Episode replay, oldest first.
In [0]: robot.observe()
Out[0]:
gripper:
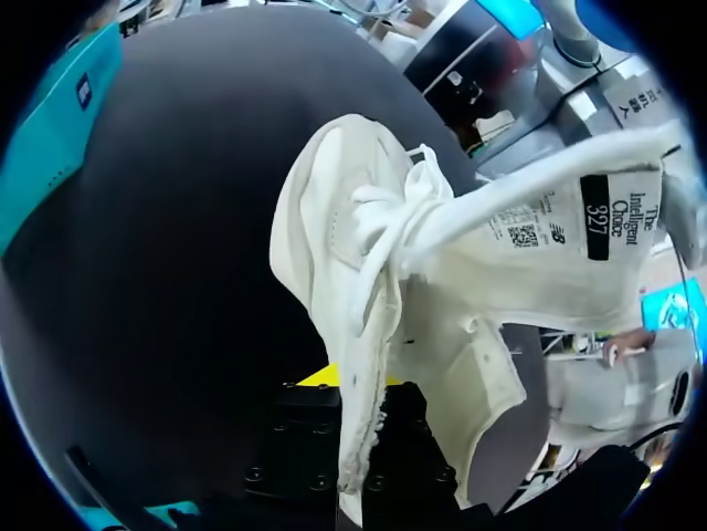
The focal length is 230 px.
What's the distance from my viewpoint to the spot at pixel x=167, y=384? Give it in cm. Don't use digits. Fourteen centimetres
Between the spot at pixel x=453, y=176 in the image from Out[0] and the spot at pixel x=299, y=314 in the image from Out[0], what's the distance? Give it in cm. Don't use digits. Thirty-four centimetres
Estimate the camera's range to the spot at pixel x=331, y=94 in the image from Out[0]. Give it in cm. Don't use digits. Twenty-nine centimetres
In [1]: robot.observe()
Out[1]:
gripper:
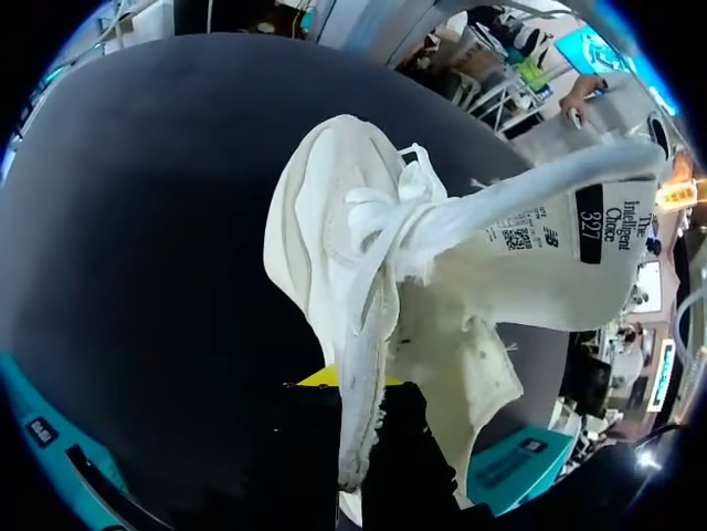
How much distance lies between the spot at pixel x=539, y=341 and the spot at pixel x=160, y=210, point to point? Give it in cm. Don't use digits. Sixty-five centimetres
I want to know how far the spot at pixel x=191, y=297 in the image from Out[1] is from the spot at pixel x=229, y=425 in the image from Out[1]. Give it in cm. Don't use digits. Thirteen centimetres
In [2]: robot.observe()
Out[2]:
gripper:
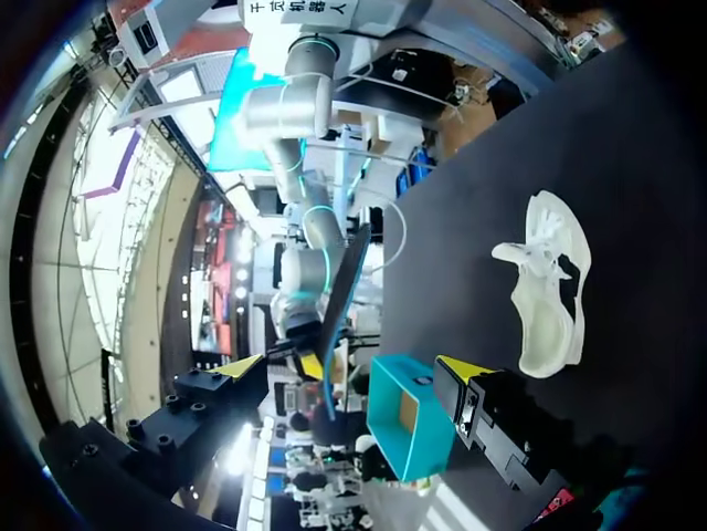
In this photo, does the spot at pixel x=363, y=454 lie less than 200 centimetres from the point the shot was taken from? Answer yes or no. Yes
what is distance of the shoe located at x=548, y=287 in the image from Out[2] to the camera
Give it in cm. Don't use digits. Twenty-three centimetres
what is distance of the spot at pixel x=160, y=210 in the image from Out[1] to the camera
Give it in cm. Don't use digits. Seventeen centimetres
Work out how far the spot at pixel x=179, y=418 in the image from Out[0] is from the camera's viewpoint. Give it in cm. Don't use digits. Thirteen centimetres
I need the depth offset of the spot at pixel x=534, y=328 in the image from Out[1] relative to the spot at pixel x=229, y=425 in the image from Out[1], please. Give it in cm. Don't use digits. Nineteen centimetres
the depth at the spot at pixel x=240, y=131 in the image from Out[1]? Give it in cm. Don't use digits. Twenty centimetres
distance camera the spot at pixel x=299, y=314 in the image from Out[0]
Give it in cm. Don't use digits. Twenty-one centimetres
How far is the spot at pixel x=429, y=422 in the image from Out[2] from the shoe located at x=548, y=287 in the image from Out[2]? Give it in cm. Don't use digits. Forty-two centimetres
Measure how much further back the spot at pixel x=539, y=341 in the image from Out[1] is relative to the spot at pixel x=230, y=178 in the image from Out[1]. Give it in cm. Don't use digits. Seventeen centimetres
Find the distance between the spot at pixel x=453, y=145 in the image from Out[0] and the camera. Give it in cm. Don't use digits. Thirty-nine centimetres
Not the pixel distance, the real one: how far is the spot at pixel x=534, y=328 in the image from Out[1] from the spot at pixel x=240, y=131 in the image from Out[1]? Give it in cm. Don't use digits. Fifty-seven centimetres
